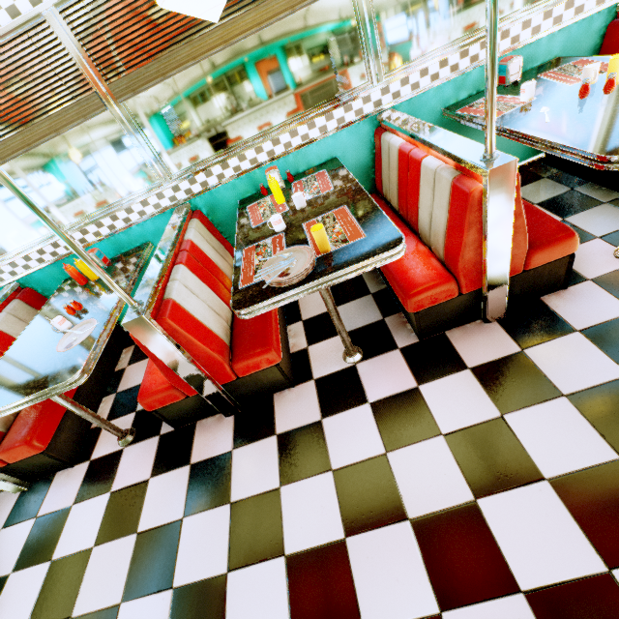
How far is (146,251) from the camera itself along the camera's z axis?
2979 millimetres

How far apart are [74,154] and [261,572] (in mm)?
3298

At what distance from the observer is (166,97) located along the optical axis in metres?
2.43

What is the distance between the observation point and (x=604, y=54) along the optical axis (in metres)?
2.58

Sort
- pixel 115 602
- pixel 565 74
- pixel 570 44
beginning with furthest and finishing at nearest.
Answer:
pixel 570 44 → pixel 565 74 → pixel 115 602

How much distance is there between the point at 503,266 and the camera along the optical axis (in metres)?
1.82

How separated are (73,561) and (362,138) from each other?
12.6 ft

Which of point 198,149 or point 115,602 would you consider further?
point 198,149

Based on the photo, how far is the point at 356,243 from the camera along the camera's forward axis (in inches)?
68.2

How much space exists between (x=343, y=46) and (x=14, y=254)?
11.5 ft

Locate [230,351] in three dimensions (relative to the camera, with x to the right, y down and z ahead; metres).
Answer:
(-0.57, 0.30, 2.22)

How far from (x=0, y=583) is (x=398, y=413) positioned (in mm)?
2888

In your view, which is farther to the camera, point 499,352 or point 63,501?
point 63,501

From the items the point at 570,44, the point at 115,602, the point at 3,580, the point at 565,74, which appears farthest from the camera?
the point at 570,44

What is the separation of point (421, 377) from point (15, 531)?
3200mm

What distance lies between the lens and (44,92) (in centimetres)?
230

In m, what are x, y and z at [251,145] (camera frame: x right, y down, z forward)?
(-0.50, -1.42, 2.68)

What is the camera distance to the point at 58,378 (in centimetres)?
186

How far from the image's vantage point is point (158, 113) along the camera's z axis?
8.16 feet

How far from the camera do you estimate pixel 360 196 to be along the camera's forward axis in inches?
83.1

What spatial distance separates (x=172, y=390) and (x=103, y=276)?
3.11ft

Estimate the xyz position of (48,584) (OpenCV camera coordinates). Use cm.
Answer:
(-164, 173, 195)

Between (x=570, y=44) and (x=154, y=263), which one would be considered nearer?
(x=154, y=263)
